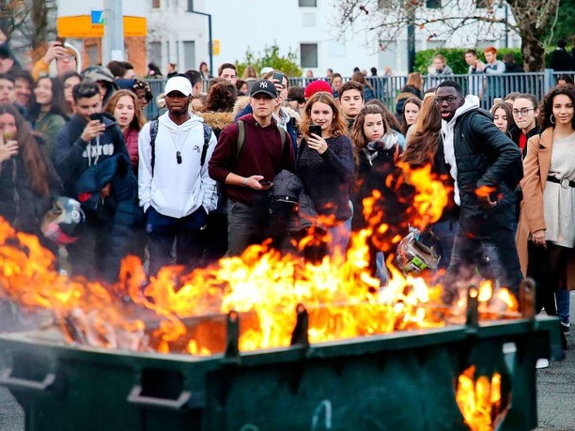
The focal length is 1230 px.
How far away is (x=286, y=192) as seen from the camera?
354 inches

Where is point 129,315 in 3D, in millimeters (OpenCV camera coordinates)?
(-721, 458, 5609)

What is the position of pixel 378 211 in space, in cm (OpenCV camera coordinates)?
(73, -3, 991)

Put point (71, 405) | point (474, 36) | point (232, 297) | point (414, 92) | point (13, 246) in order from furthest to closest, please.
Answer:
point (474, 36) → point (414, 92) → point (13, 246) → point (232, 297) → point (71, 405)

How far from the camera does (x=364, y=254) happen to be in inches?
347

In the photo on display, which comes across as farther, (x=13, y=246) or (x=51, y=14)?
(x=13, y=246)

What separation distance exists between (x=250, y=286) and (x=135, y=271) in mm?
1777

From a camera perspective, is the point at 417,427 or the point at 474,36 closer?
the point at 417,427

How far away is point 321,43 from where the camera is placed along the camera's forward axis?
55.5 m

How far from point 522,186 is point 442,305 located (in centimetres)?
388

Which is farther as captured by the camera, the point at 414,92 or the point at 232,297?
the point at 414,92

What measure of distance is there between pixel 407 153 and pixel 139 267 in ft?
8.60

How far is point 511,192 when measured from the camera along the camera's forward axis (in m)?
8.73

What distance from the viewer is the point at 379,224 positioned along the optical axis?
9969 millimetres

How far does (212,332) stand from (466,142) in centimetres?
381

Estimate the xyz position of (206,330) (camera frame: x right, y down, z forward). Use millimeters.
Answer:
(-354, 503, 5359)

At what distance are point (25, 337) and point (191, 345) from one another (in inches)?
33.4

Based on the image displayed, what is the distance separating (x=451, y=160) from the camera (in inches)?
351

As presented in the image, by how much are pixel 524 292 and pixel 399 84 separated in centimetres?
1641

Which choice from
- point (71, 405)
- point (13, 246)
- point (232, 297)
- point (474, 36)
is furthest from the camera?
point (474, 36)

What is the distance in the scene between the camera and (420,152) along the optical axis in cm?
940

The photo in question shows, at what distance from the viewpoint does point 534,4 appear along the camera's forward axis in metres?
25.1

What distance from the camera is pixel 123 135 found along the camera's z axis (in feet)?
31.2
